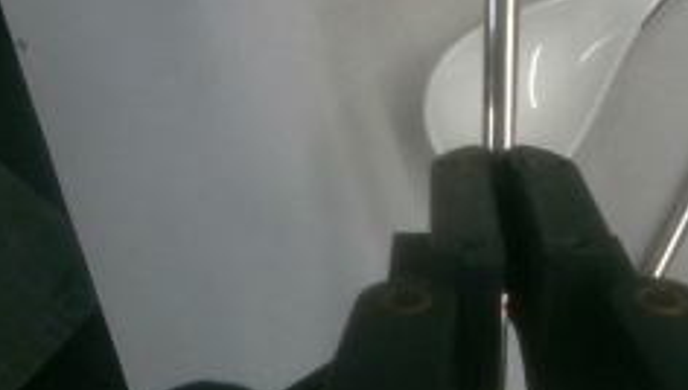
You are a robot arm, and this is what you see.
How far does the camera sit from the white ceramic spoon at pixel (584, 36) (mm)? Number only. 160
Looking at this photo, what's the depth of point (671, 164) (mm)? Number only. 174
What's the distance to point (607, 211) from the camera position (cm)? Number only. 17.6
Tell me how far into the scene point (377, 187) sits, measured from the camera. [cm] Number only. 17.8
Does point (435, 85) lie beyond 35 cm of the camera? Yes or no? No
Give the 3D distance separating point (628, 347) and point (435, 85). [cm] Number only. 10.7
